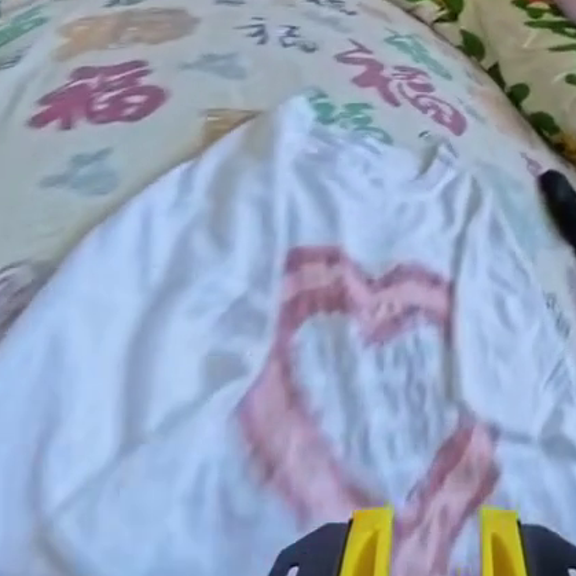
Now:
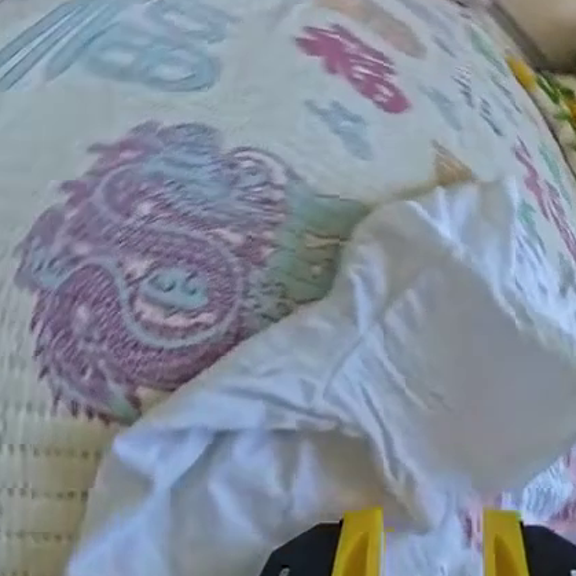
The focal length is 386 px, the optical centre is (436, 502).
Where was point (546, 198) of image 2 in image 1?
[396, 84]
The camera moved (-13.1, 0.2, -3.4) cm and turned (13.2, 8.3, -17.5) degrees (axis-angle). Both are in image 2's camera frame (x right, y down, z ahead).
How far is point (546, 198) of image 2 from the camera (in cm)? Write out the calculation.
Same point in image 1: (396, 84)
Lens distortion: too large to triangulate
Depth ≈ 52.8 cm
